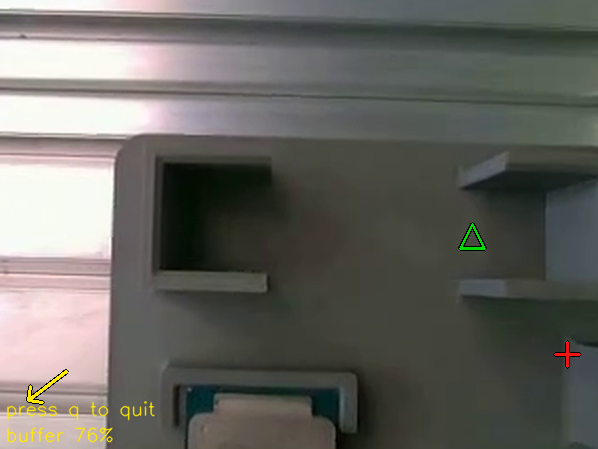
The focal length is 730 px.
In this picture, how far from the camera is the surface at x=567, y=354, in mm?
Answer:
approximately 230mm
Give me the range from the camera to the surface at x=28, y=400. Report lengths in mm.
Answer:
approximately 224mm
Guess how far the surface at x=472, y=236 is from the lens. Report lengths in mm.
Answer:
approximately 230mm
